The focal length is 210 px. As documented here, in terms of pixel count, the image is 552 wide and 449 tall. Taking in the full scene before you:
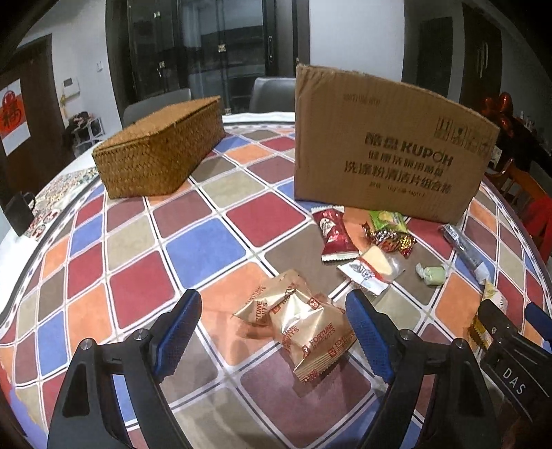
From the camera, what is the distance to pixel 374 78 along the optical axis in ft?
0.42

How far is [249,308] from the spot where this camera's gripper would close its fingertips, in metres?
0.02

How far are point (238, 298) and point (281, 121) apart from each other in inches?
19.29

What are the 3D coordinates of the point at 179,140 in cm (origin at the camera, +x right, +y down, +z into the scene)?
(-13.7, -13.7, 26.6)

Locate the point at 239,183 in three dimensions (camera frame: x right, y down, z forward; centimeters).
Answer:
(-4.7, -7.1, 28.5)

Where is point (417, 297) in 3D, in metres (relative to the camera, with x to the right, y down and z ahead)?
(0.129, 0.056, 0.152)

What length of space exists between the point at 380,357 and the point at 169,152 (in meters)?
0.31

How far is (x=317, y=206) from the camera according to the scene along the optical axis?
24.3 centimetres

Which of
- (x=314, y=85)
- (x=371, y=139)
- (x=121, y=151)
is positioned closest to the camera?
(x=314, y=85)

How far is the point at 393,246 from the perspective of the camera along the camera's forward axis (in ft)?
0.60

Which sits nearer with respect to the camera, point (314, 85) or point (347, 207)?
point (314, 85)

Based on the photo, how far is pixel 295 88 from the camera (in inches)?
6.18

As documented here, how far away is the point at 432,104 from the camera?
0.406 ft

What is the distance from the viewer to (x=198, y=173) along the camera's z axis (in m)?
0.32

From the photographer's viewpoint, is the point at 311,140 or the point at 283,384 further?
the point at 311,140

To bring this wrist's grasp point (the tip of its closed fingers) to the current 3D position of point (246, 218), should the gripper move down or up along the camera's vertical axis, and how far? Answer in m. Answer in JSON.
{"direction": "up", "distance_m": 0.053}

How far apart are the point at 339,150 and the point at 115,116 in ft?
6.87

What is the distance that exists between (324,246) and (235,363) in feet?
0.43

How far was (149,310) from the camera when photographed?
154 mm

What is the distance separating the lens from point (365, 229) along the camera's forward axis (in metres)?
0.19

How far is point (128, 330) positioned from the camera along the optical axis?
13.9cm

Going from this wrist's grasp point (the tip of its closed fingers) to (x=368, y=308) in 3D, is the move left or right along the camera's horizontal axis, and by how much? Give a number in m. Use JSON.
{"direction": "right", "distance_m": 0.047}

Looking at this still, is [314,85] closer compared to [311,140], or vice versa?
[314,85]

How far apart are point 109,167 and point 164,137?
0.11 metres

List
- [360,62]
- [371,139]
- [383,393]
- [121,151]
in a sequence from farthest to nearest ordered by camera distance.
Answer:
[360,62], [121,151], [371,139], [383,393]

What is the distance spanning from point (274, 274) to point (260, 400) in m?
0.10

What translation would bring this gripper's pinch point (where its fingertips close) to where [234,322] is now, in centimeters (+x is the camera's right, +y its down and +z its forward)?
(-2.9, 3.2, 1.9)
